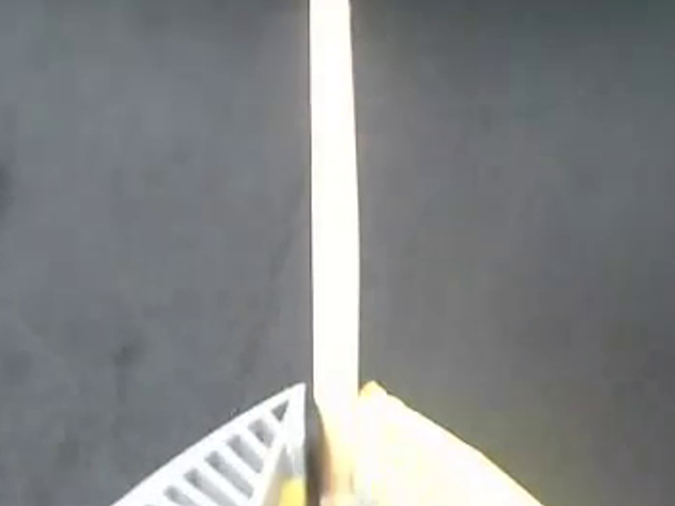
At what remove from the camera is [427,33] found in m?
0.298

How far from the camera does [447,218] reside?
0.286 meters

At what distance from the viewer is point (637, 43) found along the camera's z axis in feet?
0.987

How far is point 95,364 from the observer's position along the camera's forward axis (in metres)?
0.272

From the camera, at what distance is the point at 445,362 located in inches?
10.90

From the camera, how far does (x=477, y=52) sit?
29.7 cm

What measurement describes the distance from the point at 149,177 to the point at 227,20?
60mm

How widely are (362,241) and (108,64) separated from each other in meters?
0.101

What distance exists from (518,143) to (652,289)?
6.6cm

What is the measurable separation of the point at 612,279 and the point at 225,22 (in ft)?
0.505

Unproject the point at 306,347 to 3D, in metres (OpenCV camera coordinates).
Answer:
(-0.010, 0.030, 0.277)

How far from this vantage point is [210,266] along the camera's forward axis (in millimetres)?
280

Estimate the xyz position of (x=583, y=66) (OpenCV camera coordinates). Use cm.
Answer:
(8.4, -6.4, 29.8)

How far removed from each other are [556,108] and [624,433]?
0.359 feet

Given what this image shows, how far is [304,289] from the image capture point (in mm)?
280

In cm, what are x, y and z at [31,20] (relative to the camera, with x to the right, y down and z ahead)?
(-10.0, -7.6, 29.3)

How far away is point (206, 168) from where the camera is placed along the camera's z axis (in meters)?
0.286
